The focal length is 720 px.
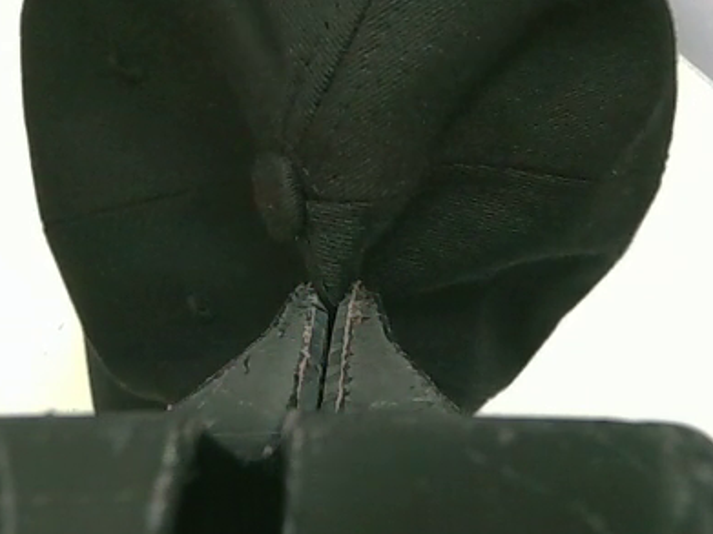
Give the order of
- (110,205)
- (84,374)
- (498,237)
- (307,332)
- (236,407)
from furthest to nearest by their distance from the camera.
(84,374), (110,205), (498,237), (307,332), (236,407)

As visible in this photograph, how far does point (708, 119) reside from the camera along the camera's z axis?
0.512 metres

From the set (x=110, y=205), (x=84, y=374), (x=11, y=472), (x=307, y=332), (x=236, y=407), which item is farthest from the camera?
(x=84, y=374)

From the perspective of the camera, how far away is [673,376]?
0.435m

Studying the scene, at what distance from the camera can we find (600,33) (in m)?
0.147

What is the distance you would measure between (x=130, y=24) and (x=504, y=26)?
8.2cm

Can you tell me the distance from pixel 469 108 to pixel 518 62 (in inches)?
0.56

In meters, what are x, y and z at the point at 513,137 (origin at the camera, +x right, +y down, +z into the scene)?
(0.033, -0.027, 0.147)

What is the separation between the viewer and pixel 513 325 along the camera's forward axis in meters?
0.184

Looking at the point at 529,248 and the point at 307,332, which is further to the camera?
the point at 529,248

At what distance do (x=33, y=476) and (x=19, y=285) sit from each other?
40.2 centimetres

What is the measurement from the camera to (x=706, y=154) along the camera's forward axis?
0.499 metres

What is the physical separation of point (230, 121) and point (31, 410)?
30.0 centimetres

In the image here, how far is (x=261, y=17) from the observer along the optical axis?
133mm

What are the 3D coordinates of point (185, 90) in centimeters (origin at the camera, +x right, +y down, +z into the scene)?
(-3.8, -3.9, 15.7)

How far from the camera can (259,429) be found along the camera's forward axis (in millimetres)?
76

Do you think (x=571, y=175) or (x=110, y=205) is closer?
(x=571, y=175)

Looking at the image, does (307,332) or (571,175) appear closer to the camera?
(307,332)

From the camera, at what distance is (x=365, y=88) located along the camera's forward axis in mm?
126

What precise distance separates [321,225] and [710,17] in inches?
21.47

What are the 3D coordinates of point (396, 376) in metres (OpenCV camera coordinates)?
(0.005, 0.014, 0.095)

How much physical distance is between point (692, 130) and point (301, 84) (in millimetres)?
460

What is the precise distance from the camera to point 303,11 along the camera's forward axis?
0.422ft
